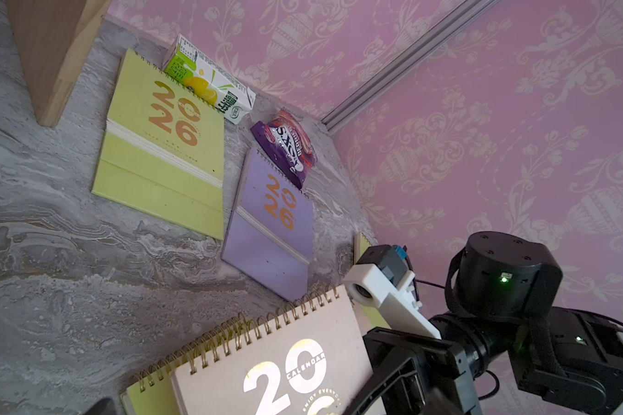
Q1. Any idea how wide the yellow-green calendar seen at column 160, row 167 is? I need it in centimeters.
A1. 14.6

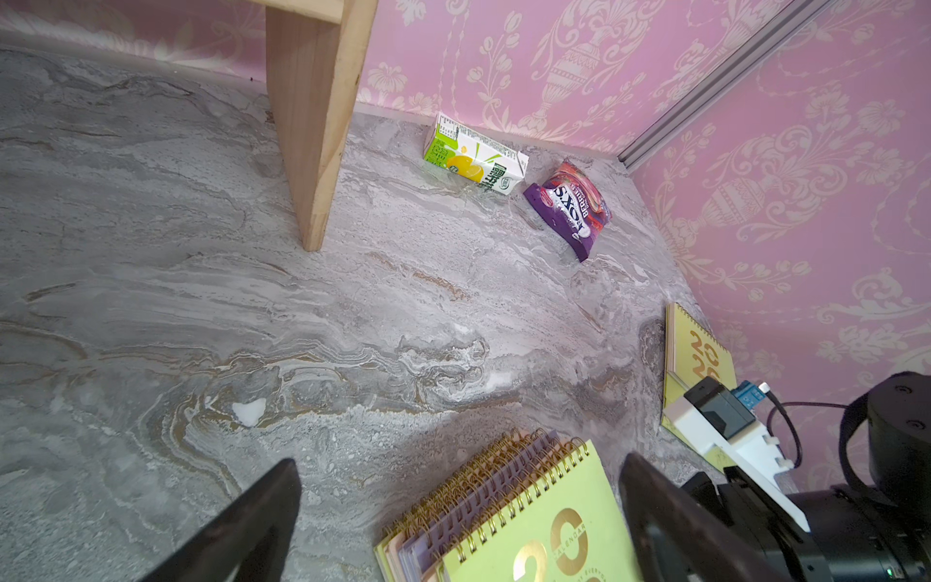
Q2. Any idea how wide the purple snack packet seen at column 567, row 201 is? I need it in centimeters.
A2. 11.1

